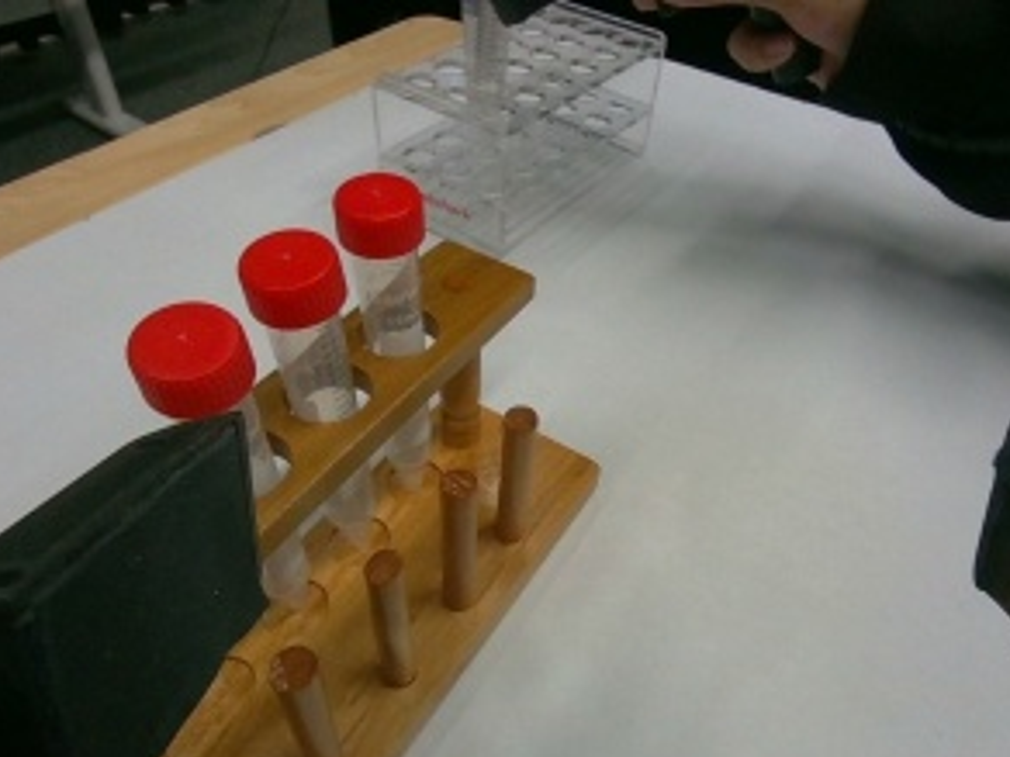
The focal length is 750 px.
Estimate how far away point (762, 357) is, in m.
0.35
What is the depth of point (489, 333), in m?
0.23
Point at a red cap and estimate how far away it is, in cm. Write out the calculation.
Location: (191, 364)
Edge pixels: (136, 382), (242, 340)
Apparent size = sqrt((242 - 136)^2 + (382 - 340)^2) = 114 px
Actual size ≈ 2.0 cm
Distance = focal length * actual size / apparent size = 750 * 2.0 / 114 = 13.2 cm
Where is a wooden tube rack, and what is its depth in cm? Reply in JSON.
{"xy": [233, 755], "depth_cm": 19.7}
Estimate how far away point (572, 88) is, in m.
0.37
